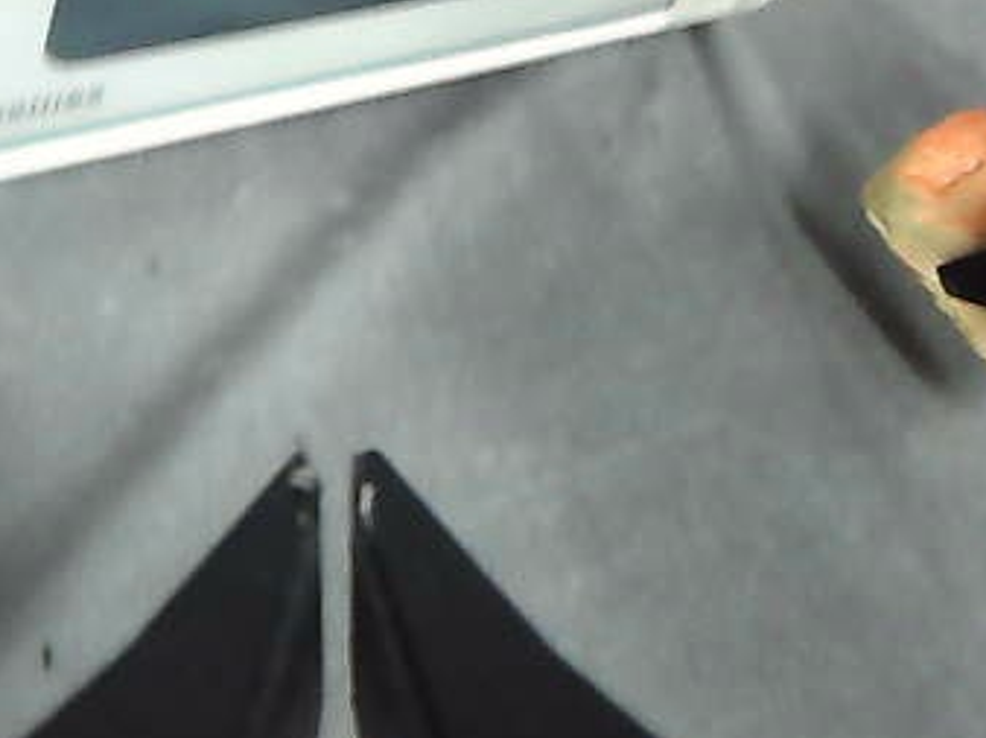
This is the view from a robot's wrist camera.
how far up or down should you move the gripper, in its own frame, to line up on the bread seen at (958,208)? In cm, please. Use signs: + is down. 10.2
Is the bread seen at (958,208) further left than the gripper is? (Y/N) N
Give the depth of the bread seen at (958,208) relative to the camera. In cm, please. 46.8
